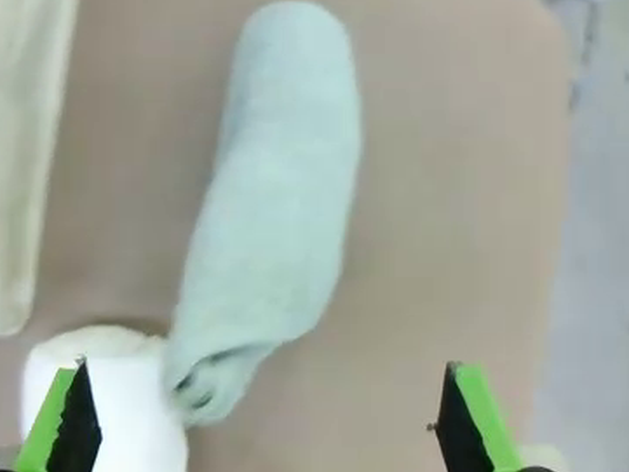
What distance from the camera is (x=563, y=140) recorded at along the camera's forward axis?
0.406 meters

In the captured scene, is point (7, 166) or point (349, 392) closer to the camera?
point (7, 166)

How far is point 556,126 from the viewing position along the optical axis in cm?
40.5

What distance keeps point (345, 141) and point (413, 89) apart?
10.3cm

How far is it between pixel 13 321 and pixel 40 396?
0.068m

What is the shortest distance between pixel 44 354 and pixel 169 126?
153 mm

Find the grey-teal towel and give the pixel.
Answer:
(272, 195)

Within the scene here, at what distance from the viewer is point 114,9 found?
35.9cm

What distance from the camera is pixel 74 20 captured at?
13.96 inches

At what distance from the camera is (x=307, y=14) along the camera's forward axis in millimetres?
340

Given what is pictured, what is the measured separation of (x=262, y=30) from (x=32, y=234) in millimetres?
178

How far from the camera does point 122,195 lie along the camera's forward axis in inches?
14.30

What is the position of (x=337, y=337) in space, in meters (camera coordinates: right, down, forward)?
(0.014, 0.062, 0.385)

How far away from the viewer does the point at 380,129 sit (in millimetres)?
386

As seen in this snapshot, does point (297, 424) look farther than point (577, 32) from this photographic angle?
No

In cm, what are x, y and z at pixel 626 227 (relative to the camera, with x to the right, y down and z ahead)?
(75.2, -1.5, 140.1)

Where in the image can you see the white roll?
[117, 445]

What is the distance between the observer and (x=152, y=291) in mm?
367

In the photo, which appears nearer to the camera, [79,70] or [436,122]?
[79,70]
